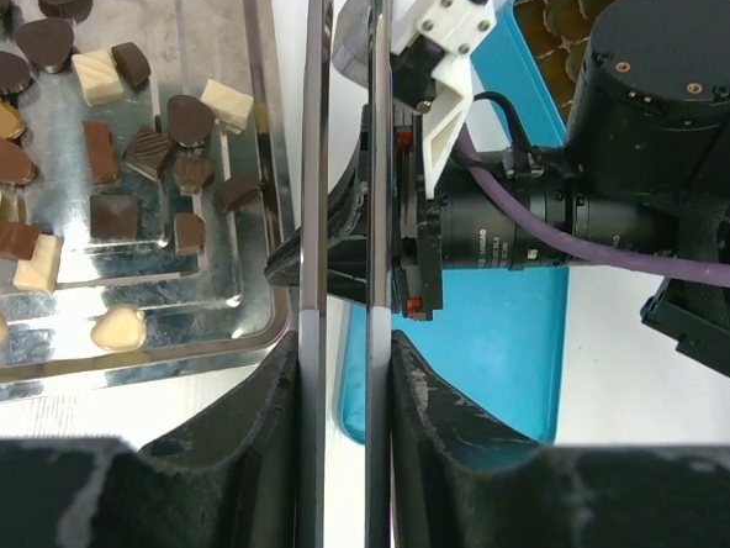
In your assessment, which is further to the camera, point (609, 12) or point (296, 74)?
point (296, 74)

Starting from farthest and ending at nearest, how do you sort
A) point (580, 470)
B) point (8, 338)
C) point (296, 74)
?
1. point (296, 74)
2. point (8, 338)
3. point (580, 470)

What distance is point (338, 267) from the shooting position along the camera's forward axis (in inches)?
10.80

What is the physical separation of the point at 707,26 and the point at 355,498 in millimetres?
341

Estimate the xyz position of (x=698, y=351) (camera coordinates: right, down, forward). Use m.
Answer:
(0.136, 0.031, 0.220)

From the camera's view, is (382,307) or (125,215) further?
(125,215)

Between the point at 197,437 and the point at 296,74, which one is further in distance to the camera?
the point at 296,74

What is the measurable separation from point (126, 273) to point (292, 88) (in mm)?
181

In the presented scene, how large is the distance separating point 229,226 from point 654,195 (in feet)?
0.868

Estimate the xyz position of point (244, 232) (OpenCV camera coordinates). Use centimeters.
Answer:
(-8.5, -2.9, 37.5)

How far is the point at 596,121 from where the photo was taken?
7.33 inches

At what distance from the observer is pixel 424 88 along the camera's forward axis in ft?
0.605

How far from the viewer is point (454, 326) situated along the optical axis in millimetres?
422

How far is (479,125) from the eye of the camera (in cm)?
45.3

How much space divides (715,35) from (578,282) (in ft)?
1.057

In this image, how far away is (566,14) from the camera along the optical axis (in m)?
0.438

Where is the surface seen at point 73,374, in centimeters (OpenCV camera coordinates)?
(-18.2, 6.3, 32.7)

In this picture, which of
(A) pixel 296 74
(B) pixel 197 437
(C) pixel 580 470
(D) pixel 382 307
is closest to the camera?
(C) pixel 580 470

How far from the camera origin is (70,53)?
0.335 metres

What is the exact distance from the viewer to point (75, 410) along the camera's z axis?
32.8 cm

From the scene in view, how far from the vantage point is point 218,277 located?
36.5cm

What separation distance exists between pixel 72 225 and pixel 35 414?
119 millimetres

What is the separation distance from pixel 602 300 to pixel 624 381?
0.246ft
